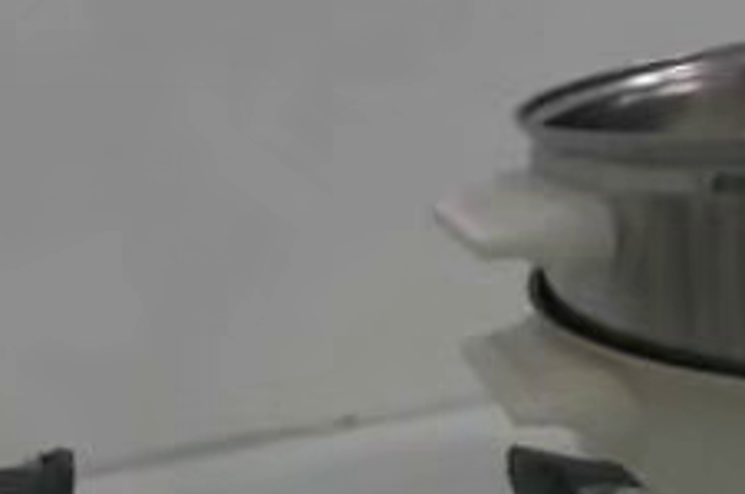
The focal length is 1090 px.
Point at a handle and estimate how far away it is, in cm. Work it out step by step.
Location: (525, 219)
Opposite edges: (436, 219), (611, 219)
Span in pixels = 611 - 436 = 175 px
Physical span: about 6.1 cm
Depth = focal length * physical span / span in pixels = 1090 * 6.1 / 175 = 38.0 cm
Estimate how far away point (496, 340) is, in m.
0.418
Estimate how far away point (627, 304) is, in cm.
34.4
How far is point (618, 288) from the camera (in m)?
0.347
